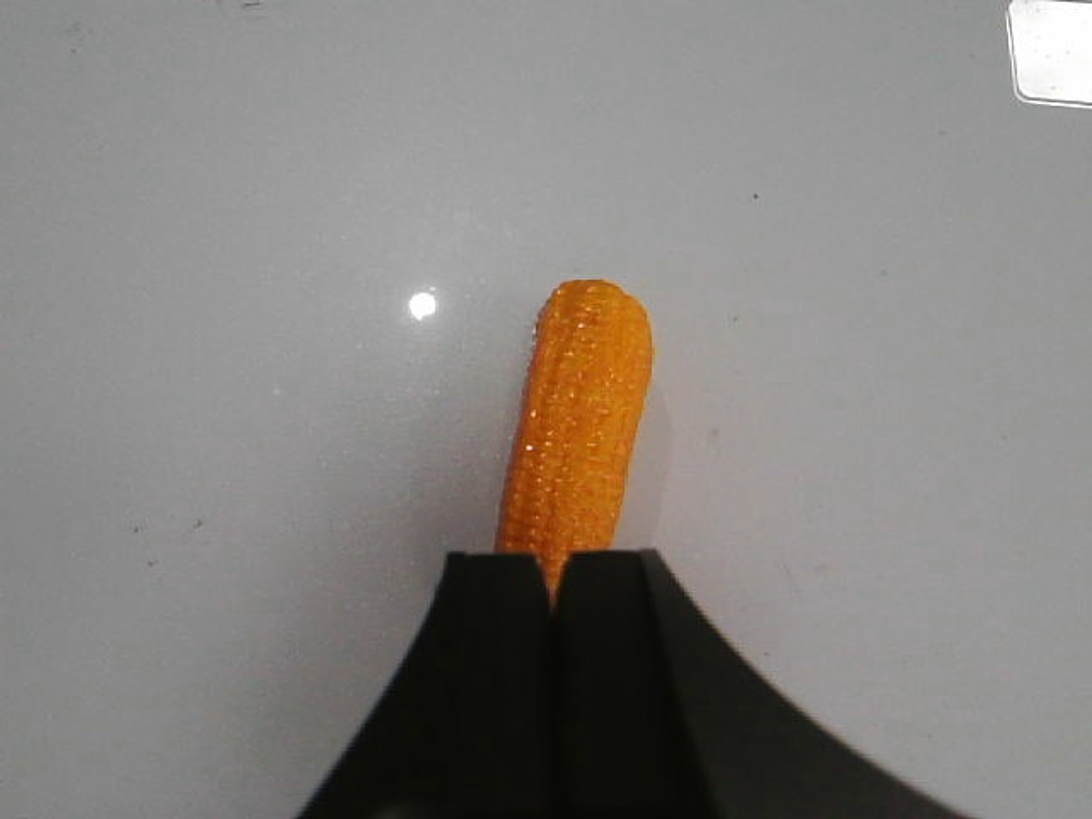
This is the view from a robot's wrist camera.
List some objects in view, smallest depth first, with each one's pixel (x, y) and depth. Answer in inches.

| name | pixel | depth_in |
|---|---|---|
| orange toy corn cob | [591, 369] | 11.6 |
| white rectangular object | [1050, 40] | 16.2 |

